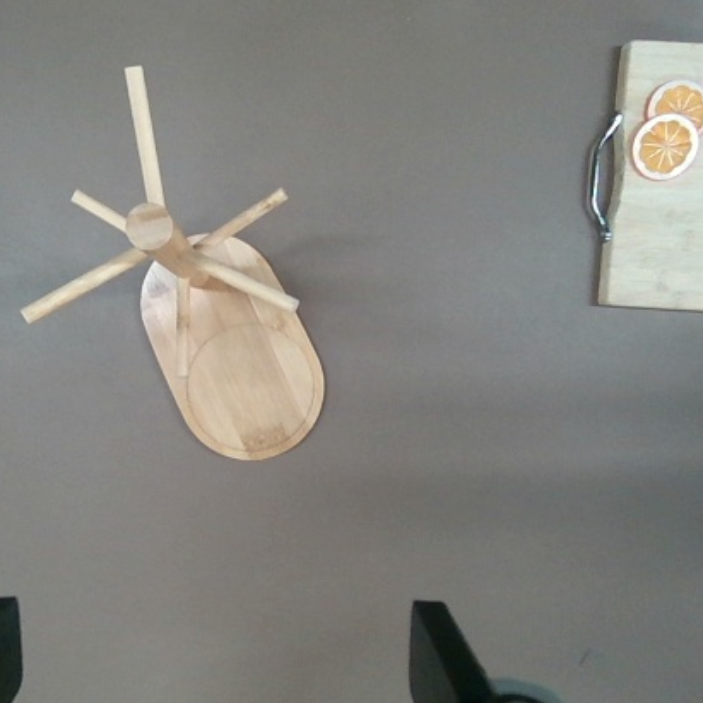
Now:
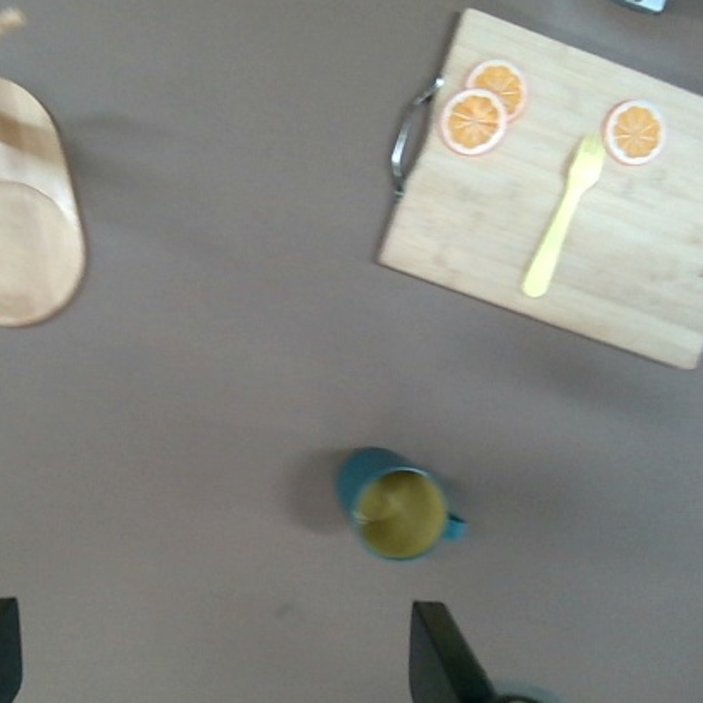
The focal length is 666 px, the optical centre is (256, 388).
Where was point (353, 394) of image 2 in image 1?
[603, 435]
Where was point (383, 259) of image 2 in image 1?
[605, 300]
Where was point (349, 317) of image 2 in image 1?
[583, 363]
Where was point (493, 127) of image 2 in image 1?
[686, 146]
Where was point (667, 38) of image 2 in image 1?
out of view
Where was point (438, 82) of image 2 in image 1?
[617, 119]
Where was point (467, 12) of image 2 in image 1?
[631, 45]
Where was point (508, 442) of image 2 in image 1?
out of view
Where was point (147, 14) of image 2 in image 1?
[326, 135]
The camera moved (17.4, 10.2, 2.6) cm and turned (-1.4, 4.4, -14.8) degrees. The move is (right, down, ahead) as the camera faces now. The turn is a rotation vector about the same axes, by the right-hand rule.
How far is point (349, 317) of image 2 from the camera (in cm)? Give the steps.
In image 1: (583, 363)
Lens distortion: small
Corrected for the turn = (583, 363) rotated by (1.4, -4.4, 14.8) degrees = (520, 423)
Parallax in x = 520 - 349 = 171 px
Pixels from centre = 520 - 256 = 264 px
Depth = (focal length · move right - pixels from centre · move ahead) / parallax = (666 · 17.4 - 264 · 2.6) / 171 = (11588.4 - 686.4) / 171 = 10902 / 171 = 63.8 cm
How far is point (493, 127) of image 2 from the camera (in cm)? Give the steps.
In image 1: (686, 146)
Lens distortion: small
Corrected for the turn = (686, 146) rotated by (1.4, -4.4, 14.8) degrees = (667, 247)
Parallax in x = 667 - 493 = 174 px
Pixels from centre = 667 - 256 = 411 px
Depth = (focal length · move right - pixels from centre · move ahead) / parallax = (666 · 17.4 - 411 · 2.6) / 174 = (11588.4 - 1068.6) / 174 = 10519.8 / 174 = 60.5 cm
